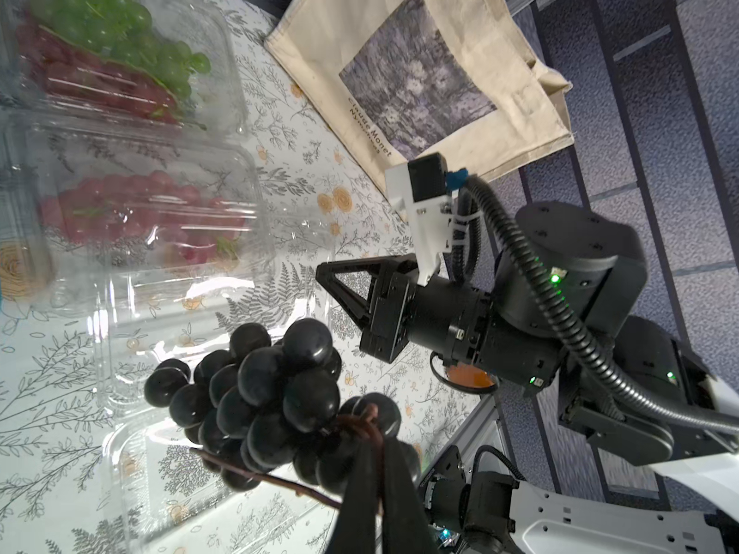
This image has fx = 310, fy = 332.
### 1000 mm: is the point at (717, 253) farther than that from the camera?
Nope

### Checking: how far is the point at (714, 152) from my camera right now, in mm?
About 458 mm

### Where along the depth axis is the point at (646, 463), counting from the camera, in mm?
About 180 mm

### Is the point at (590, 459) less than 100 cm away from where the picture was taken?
Yep

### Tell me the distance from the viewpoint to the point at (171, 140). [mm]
About 324 mm

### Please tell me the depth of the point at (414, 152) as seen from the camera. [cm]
About 51.0 cm

